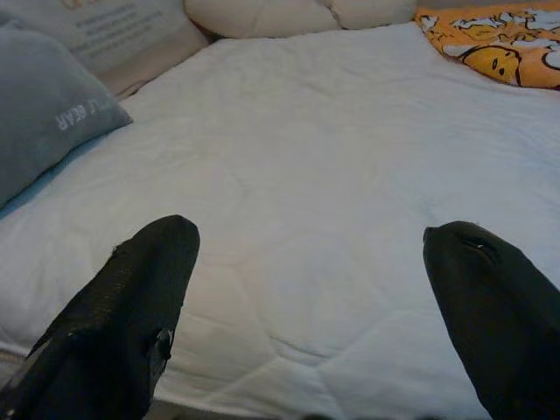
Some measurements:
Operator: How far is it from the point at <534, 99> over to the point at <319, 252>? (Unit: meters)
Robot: about 0.484 m
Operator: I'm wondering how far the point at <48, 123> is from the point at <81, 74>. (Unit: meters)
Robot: about 0.133 m
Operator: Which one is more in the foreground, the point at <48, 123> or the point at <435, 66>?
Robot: the point at <48, 123>
